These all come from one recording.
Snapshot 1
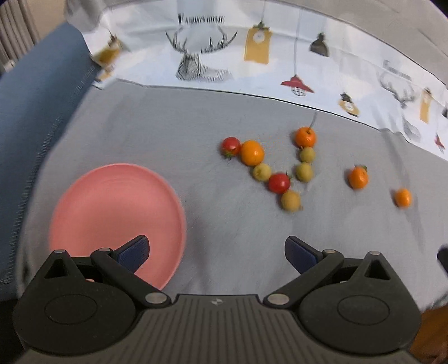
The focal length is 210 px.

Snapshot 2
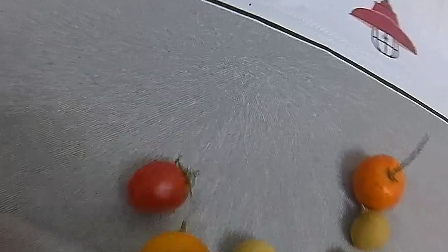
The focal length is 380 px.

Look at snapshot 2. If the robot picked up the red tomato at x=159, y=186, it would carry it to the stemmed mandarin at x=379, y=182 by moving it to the right in the frame.
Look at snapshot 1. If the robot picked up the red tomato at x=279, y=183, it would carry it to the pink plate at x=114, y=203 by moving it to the left in the frame.
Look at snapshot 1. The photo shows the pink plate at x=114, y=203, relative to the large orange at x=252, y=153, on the left.
